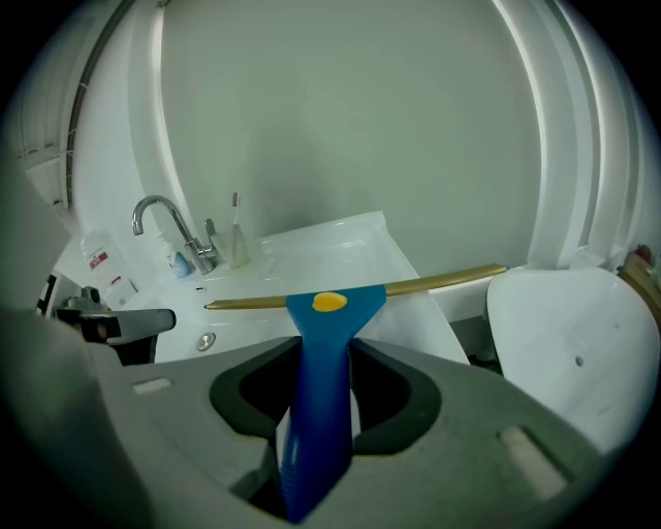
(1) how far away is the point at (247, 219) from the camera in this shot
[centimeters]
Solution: 51.0
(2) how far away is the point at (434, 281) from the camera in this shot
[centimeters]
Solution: 12.7
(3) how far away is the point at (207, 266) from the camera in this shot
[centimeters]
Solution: 38.7
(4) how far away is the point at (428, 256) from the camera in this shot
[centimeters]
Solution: 51.2
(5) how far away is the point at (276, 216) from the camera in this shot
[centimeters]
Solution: 49.6
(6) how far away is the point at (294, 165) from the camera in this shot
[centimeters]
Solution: 41.4
